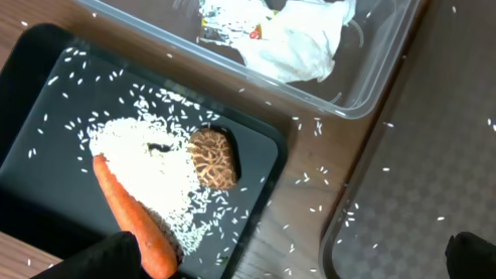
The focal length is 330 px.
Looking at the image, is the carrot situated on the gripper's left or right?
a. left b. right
a.
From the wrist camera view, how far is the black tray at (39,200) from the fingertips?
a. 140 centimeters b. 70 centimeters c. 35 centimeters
c.
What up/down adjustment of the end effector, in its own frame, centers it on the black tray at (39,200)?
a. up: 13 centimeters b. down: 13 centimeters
b.
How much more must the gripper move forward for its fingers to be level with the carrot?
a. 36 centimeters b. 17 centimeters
b.
